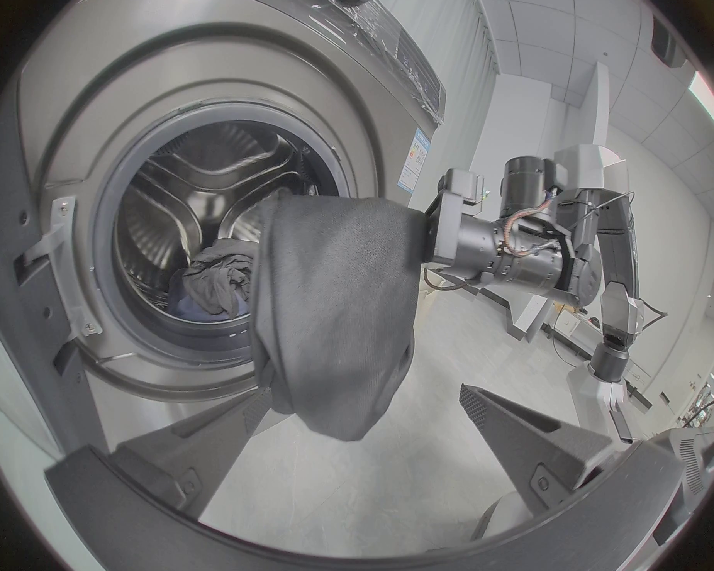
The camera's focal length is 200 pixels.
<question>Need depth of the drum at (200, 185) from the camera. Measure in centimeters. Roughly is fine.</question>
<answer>32 cm</answer>
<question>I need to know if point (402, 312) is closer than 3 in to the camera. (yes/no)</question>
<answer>no</answer>
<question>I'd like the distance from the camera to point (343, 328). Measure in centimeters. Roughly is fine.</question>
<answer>16 cm</answer>
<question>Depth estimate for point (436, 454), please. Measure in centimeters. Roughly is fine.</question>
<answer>47 cm</answer>
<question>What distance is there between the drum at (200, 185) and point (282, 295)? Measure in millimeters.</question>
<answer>372 mm</answer>
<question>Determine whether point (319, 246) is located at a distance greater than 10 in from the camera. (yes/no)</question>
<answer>no</answer>
